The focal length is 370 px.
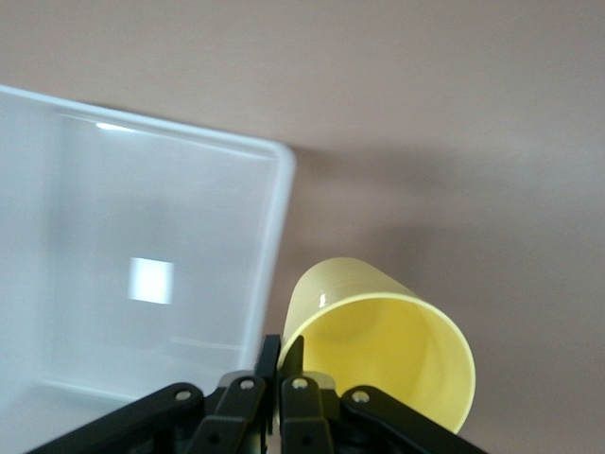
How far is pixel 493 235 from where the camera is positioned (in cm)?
36.0

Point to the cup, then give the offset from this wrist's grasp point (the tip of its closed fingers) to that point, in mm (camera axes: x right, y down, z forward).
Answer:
(388,355), offset (54, 3, 28)

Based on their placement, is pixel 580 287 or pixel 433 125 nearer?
pixel 433 125

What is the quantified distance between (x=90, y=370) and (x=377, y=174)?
0.369 meters

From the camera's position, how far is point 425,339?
0.170m

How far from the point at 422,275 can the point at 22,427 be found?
41.6 cm

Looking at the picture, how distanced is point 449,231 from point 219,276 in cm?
23.3

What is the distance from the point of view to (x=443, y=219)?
1.170ft

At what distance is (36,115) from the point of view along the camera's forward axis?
0.329m

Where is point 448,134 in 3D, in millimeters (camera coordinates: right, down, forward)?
(133, -89, 339)

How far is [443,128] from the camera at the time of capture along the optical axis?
33.8cm

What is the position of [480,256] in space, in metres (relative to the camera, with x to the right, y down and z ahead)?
(0.175, 0.026, 0.364)

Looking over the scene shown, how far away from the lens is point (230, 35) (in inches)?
12.65

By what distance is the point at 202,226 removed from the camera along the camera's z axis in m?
0.359

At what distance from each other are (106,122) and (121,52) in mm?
63

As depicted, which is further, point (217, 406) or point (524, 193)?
point (524, 193)

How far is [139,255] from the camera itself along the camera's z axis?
0.366 m

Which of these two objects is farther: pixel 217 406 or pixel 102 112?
pixel 102 112
